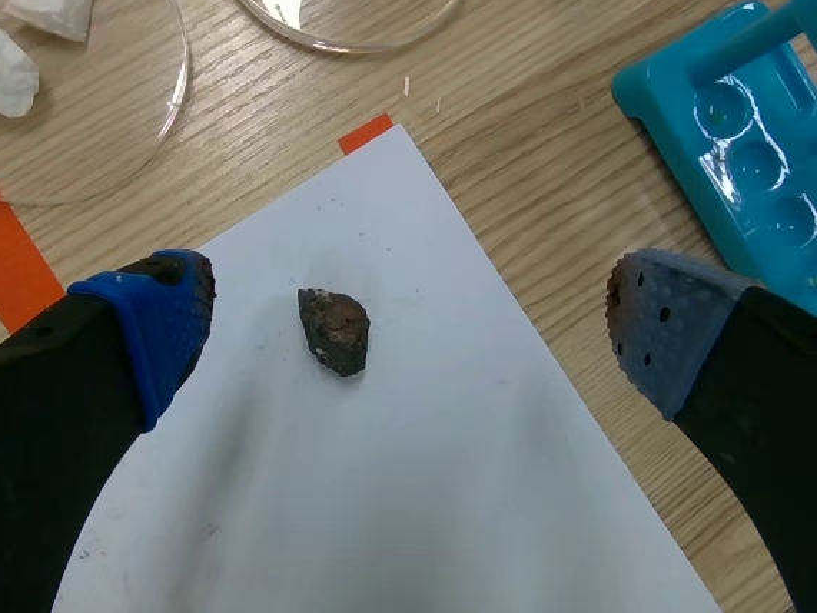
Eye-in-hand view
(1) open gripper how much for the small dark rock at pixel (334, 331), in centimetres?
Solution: 1.8
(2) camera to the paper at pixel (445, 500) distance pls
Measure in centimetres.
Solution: 17.8
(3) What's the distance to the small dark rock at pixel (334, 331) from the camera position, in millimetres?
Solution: 158
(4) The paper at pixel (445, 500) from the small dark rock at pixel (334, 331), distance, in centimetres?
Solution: 6.8
